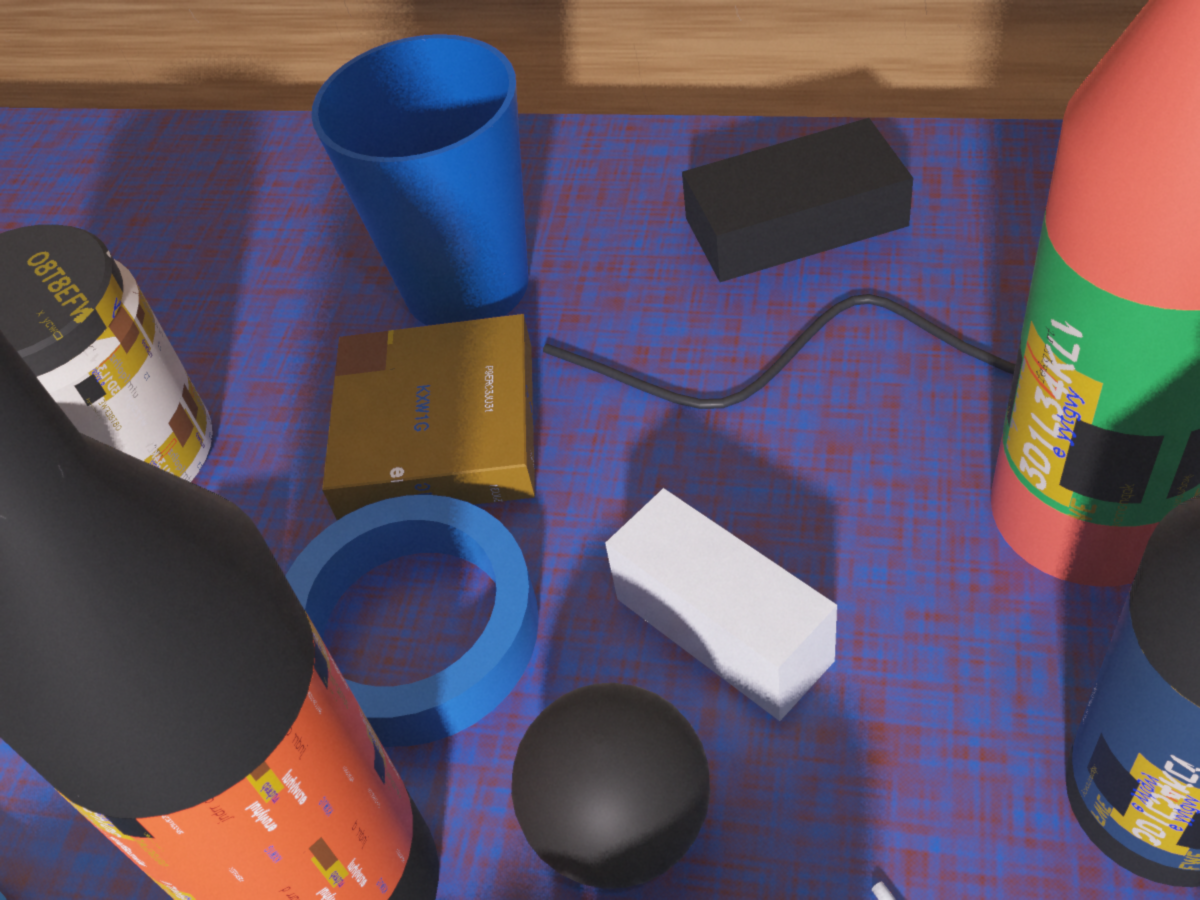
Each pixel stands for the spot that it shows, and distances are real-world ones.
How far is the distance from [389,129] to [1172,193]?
36.8cm

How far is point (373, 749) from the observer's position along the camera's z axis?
0.38 metres

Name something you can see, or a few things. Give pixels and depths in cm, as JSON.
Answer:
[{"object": "cup", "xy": [442, 195], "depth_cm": 54.3}]

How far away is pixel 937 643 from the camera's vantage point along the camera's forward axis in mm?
483

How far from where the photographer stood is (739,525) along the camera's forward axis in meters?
0.53

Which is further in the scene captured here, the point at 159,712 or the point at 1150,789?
the point at 1150,789

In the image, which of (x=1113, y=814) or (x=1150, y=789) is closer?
(x=1150, y=789)

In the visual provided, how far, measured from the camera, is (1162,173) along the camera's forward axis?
1.140 feet

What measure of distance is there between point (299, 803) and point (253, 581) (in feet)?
0.24

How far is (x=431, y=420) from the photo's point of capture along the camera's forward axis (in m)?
0.55

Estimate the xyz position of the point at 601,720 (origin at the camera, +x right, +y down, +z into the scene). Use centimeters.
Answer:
(0.0, 8.6, 40.7)

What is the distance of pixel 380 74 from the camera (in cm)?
58.4

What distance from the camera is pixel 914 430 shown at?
21.58 inches

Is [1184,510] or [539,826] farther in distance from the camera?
[539,826]

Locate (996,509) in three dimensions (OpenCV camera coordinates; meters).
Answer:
(0.158, 0.024, 0.510)

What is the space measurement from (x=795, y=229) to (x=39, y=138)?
0.47 meters

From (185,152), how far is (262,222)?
0.09 metres

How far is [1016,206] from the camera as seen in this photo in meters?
0.63
